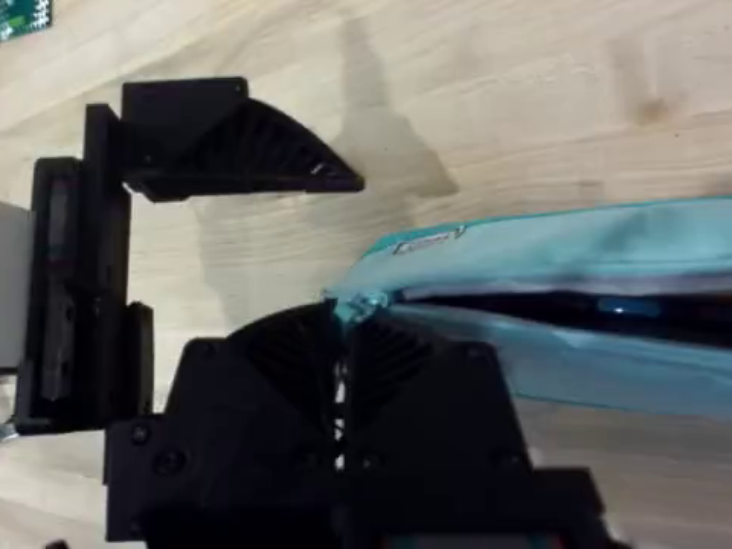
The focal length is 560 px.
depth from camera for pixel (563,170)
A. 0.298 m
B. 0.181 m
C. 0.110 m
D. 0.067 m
A
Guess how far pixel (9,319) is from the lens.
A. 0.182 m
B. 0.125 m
A
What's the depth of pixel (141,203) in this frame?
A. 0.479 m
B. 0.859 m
A
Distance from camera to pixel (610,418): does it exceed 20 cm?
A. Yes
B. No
A
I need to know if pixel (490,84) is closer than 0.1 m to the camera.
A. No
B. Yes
A
